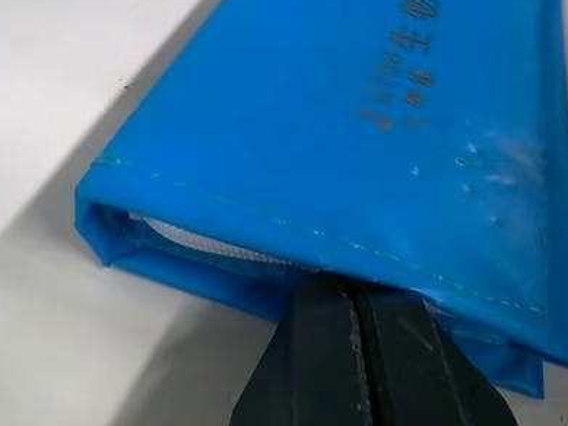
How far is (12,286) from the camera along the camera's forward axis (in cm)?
9.4

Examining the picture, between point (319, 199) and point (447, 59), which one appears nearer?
point (319, 199)

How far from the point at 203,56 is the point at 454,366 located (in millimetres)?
74

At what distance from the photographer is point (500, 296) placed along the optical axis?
0.088 metres

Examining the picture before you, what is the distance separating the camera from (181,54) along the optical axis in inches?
4.35

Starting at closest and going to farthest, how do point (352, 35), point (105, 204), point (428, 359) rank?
point (428, 359)
point (105, 204)
point (352, 35)

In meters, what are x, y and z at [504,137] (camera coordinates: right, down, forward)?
(0.044, -0.015, 0.114)

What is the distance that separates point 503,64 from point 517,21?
0.023 meters

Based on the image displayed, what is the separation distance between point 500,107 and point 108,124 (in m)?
0.082

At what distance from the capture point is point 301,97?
108mm

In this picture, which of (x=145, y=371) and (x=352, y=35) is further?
(x=352, y=35)

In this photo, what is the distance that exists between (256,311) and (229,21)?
0.204 ft

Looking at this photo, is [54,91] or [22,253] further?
[54,91]

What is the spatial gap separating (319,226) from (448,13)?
0.081 metres

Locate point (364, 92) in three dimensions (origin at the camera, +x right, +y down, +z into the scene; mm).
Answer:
(16, -23, 112)

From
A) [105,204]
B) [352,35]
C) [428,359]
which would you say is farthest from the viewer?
[352,35]

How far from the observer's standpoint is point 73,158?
11.4cm

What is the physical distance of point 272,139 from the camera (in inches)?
3.90

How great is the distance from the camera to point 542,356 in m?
0.087

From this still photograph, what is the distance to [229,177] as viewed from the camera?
0.300 feet

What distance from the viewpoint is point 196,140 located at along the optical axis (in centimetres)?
9.5

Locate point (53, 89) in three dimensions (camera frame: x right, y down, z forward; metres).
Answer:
(-0.051, -0.027, 0.128)
